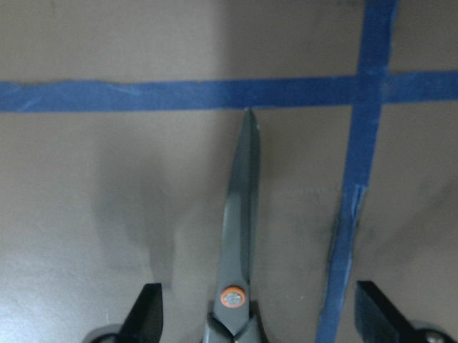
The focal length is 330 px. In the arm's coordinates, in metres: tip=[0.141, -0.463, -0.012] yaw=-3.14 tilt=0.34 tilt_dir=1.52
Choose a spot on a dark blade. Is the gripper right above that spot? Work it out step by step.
Dark blade: pixel (239, 224)
Where the gripper would land: (256, 291)
Offset right in the image ≈ -0.009 m
Offset up in the image ≈ 0.044 m
Image right, in the arm's axes = (cos(yaw), sin(yaw)) = (cos(-3.14), sin(-3.14)) = (-1.000, -0.002)
Image up, in the arm's axes = (-sin(yaw), cos(yaw)) = (0.002, -1.000)
Move = offset right · image right + offset up · image up = -0.009 · (-1.000, -0.002) + 0.044 · (0.002, -1.000) = (0.009, -0.044) m
Goal = tip + move = (0.141, -0.463) + (0.009, -0.044) = (0.150, -0.507) m
Length of the move = √(0.009² + (-0.044)²) = 0.045 m
Lined up (within 0.02 m)? 0.045 ≥ 0.02, so no
